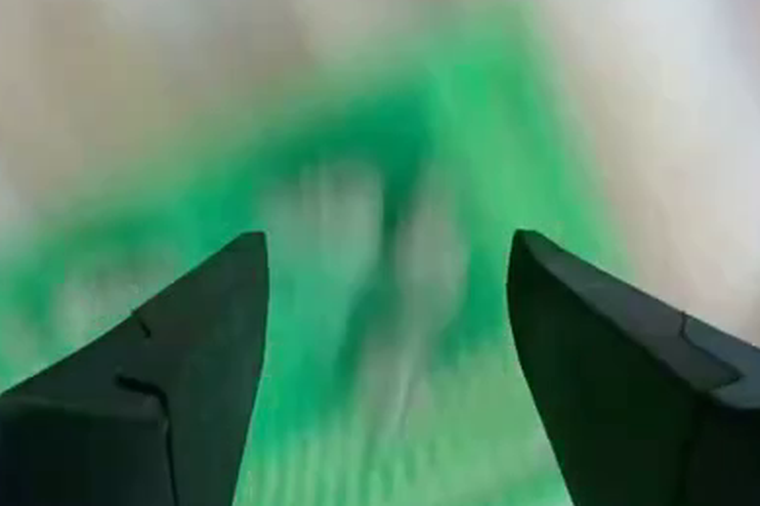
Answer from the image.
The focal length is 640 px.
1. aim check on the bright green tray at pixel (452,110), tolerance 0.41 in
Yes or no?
No
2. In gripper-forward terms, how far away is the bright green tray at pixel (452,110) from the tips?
Approx. 0.080 m
